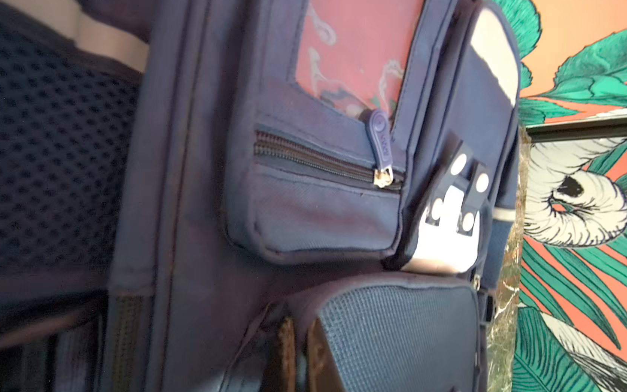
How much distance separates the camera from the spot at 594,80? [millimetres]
411 mm

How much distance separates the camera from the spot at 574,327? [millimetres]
553 mm

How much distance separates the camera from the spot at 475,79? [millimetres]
171 mm

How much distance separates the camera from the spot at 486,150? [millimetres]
198 mm

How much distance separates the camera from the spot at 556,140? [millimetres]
592 mm

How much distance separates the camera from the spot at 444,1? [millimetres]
146 mm

